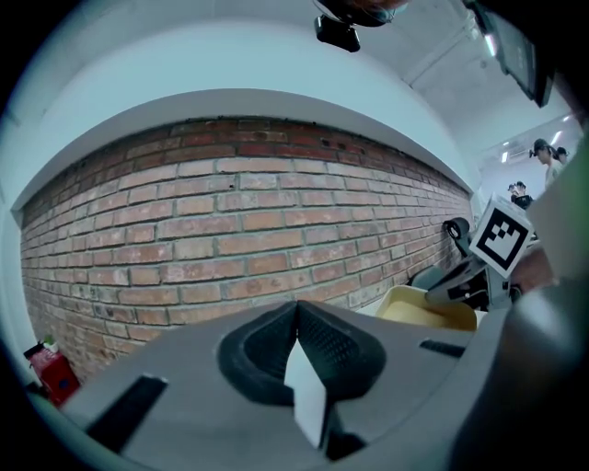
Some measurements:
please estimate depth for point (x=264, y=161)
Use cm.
It's roughly 38.8 centimetres from the lens.
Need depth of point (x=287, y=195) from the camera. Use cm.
Somewhere near 39.7 centimetres.
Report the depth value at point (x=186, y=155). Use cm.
It's 32.0 centimetres away.
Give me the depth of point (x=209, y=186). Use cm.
33.5 centimetres from the camera.
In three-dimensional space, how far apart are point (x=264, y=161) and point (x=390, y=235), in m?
The distance is about 0.548 metres.
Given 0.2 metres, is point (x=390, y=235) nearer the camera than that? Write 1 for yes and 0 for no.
0
